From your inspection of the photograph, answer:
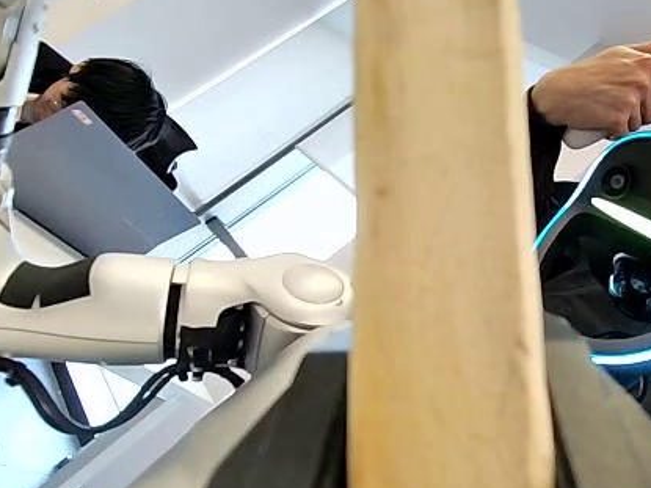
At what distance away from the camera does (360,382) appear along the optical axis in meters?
0.061

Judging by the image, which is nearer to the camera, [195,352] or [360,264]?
[360,264]

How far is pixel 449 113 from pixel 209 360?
12.76 inches

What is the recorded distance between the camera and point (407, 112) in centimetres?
7.0

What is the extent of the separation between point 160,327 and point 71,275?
64mm

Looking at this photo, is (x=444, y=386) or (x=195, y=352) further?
(x=195, y=352)

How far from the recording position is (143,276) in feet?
1.165

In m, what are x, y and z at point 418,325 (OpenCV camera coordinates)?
(0.012, 0.011, 0.060)

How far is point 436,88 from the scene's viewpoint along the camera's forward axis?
0.070m

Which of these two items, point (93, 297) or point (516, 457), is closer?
point (516, 457)

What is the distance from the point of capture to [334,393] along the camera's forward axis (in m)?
0.070

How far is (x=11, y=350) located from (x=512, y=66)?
1.207 ft

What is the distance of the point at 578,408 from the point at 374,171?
0.043 metres

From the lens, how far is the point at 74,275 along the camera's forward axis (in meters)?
0.354

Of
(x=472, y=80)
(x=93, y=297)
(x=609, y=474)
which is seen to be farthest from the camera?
(x=93, y=297)

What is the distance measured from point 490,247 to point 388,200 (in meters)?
0.016

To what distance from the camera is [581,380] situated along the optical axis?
2.40 inches

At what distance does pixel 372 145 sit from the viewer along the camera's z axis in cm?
7.0

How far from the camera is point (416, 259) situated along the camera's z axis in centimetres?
6.3

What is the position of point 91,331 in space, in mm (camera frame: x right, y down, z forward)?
(-151, 60, 346)

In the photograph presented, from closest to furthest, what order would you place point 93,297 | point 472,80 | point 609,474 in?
point 609,474
point 472,80
point 93,297

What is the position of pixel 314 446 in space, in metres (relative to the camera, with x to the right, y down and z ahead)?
(-0.002, 0.027, 0.062)
